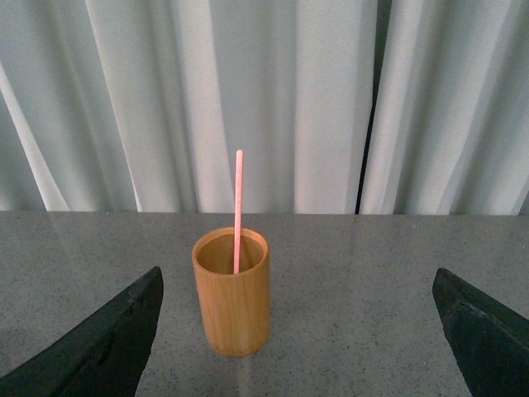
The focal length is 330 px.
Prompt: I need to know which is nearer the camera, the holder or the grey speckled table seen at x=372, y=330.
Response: The holder.

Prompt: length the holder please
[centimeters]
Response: 14.6 cm.

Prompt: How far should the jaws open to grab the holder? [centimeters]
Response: 7.5 cm.

